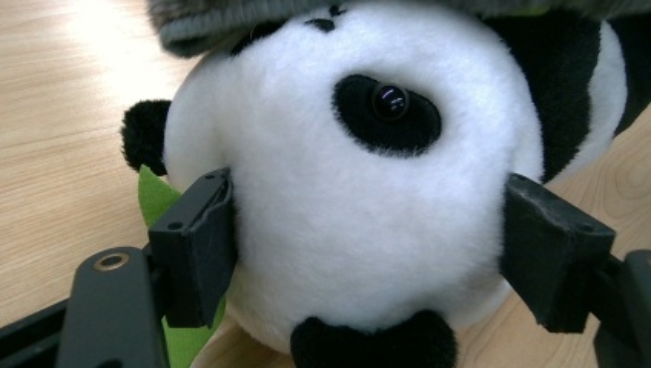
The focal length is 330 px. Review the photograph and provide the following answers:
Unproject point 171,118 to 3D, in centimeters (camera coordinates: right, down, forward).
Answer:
(-5.0, -2.1, 10.6)

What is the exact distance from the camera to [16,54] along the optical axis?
0.207 metres

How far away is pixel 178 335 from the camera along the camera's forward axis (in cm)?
9.3

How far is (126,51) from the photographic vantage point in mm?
231

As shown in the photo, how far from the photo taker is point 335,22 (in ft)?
0.301

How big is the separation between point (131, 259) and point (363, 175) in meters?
0.054

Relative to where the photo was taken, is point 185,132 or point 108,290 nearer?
point 108,290

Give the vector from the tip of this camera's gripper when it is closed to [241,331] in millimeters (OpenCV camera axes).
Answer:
(-42, 55, 16)

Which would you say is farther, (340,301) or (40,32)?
(40,32)

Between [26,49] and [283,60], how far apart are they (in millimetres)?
222

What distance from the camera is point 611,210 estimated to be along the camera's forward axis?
21.8 cm

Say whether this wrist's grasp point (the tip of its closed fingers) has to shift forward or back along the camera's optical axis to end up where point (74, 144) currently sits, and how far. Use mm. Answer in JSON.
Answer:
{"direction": "forward", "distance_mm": 59}

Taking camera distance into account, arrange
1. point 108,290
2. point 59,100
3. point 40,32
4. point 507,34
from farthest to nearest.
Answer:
point 40,32 > point 59,100 > point 507,34 > point 108,290

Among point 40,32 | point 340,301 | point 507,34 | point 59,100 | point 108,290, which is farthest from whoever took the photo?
point 40,32

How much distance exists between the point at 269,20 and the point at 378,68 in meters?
0.036

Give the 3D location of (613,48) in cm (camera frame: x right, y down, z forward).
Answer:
(8.8, -4.2, 10.1)

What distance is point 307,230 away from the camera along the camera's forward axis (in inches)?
3.36

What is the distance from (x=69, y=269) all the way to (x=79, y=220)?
0.024 m

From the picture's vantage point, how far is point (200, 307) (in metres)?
0.070

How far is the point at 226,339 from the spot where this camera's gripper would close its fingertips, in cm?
7.5

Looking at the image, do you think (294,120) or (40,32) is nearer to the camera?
(294,120)

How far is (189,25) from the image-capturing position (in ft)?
0.327

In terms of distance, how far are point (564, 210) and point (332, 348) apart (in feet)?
0.191

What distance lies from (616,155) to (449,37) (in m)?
0.265

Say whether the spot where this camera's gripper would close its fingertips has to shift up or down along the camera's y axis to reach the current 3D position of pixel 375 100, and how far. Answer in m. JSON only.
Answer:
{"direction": "up", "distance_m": 0.024}

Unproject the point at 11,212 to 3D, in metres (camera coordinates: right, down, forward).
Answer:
(-0.134, 0.012, 0.141)

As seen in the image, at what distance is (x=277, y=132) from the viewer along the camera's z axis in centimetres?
8.9
